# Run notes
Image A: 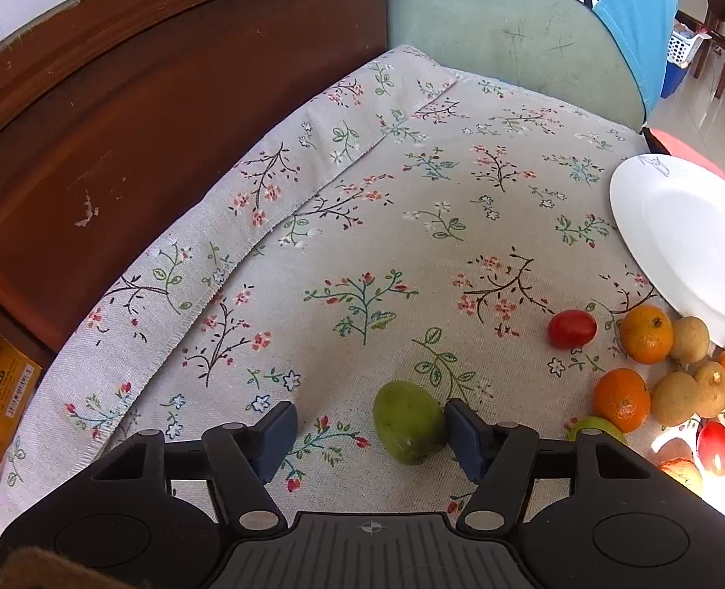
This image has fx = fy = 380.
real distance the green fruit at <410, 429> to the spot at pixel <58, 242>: 18.2cm.
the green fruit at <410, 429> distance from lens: 14.0cm.
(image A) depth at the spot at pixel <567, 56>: 30.9cm.
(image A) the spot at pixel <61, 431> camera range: 14.0cm.
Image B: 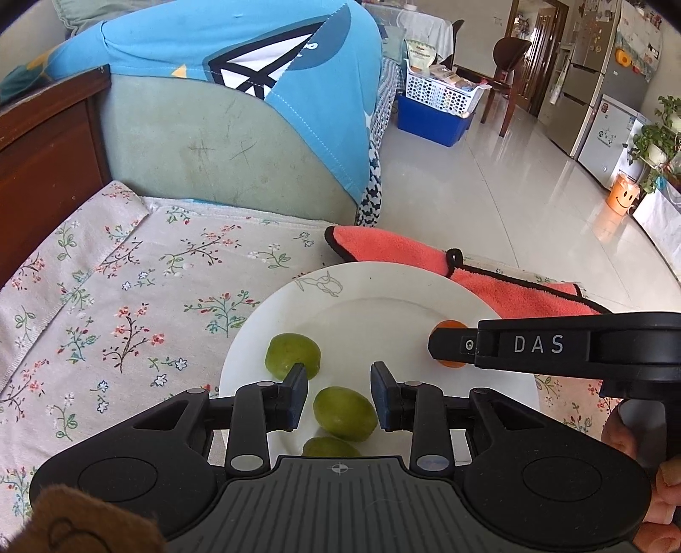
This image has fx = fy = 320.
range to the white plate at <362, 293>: 23.6cm.
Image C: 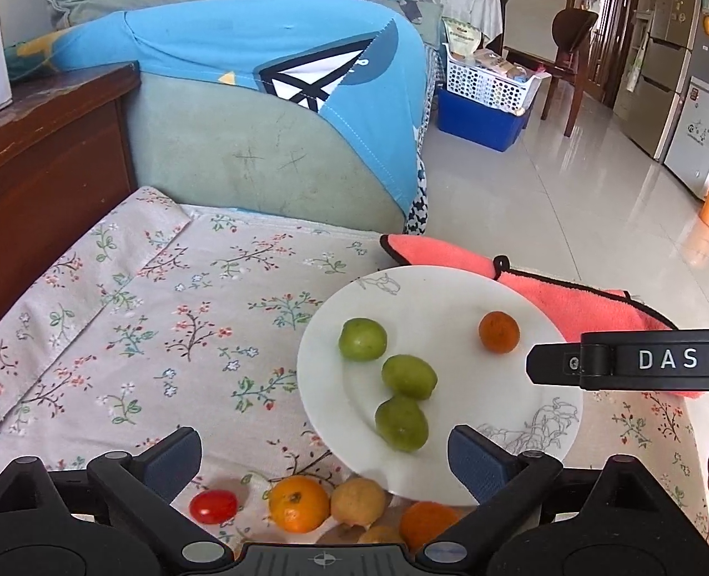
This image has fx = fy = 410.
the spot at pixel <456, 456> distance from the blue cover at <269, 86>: 35.6cm.
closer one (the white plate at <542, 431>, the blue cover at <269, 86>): The white plate.
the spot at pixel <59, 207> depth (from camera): 30.6cm.
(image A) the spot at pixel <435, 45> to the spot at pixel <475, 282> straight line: 33.2cm.
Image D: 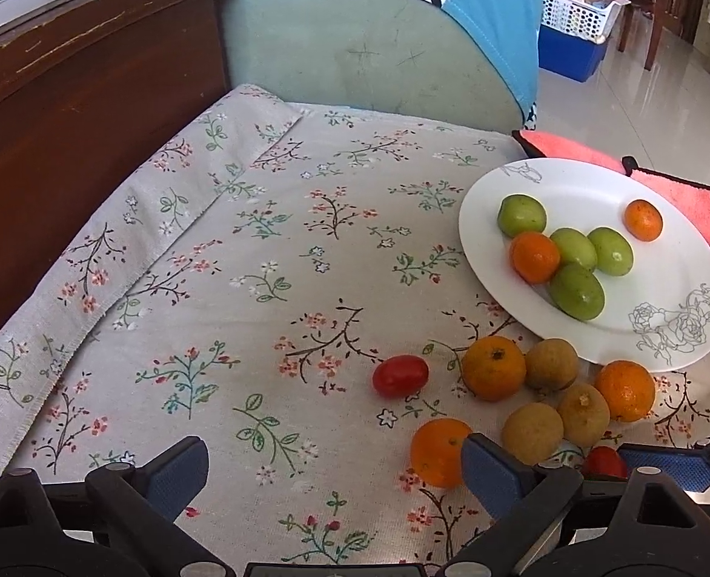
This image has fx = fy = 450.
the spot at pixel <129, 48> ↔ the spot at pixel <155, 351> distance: 22.6cm.
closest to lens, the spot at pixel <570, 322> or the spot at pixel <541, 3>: The spot at pixel <570, 322>.
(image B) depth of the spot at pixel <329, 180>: 29.7cm.
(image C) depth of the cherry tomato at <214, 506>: 18.7cm.
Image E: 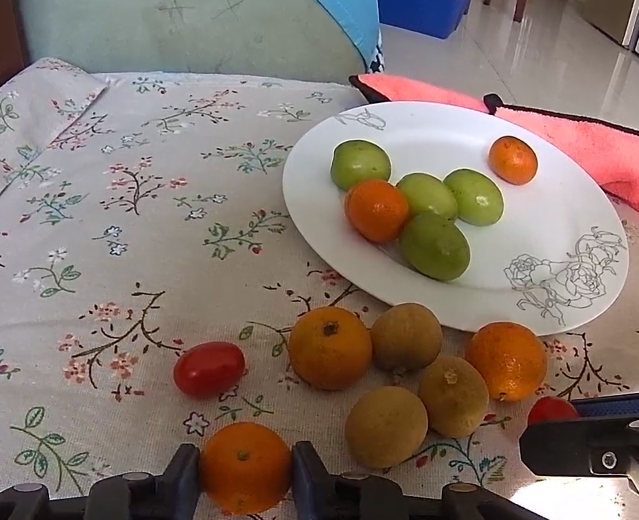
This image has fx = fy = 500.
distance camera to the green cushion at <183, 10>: 38.0cm.
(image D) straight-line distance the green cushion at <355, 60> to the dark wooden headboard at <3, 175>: 33.7cm.
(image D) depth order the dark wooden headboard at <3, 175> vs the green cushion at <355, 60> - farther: The green cushion.
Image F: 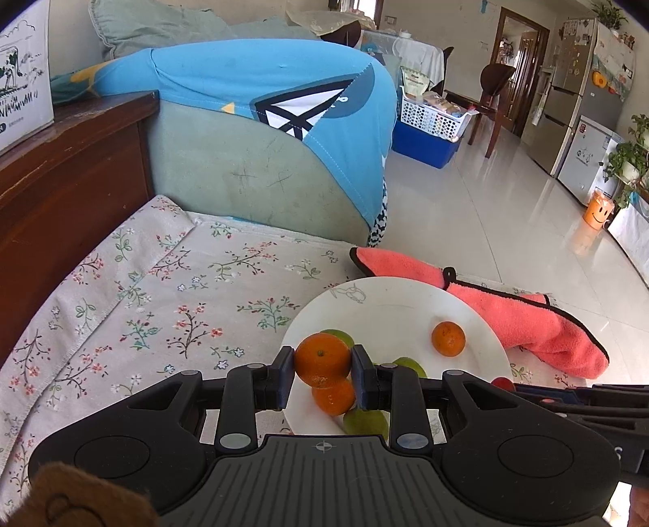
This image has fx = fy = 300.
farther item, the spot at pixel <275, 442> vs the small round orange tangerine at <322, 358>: The small round orange tangerine at <322, 358>.
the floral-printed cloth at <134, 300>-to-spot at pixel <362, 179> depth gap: 6.1cm.
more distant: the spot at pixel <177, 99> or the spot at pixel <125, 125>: The spot at pixel <177, 99>.
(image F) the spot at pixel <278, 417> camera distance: 20.7cm.
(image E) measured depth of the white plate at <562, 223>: 27.5cm.
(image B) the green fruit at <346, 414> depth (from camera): 15.8cm.
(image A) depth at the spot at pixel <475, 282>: 20.3cm.
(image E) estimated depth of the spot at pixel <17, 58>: 36.2cm.
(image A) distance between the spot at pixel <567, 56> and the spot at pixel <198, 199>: 38.3cm.
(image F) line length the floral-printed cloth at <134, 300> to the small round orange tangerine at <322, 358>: 24.0cm.
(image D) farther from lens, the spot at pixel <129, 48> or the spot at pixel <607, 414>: The spot at pixel <129, 48>.
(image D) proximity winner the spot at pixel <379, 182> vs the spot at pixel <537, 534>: The spot at pixel <537, 534>.
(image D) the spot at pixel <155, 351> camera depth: 23.6cm.
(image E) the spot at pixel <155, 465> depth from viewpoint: 15.7cm.
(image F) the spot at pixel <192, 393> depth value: 8.2cm.
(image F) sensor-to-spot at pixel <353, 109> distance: 28.0cm.
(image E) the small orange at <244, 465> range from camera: 12.8cm.
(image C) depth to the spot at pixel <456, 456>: 12.3cm.
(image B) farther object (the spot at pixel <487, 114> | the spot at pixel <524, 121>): The spot at pixel <524, 121>.
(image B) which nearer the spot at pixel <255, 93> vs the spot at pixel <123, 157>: The spot at pixel <255, 93>.
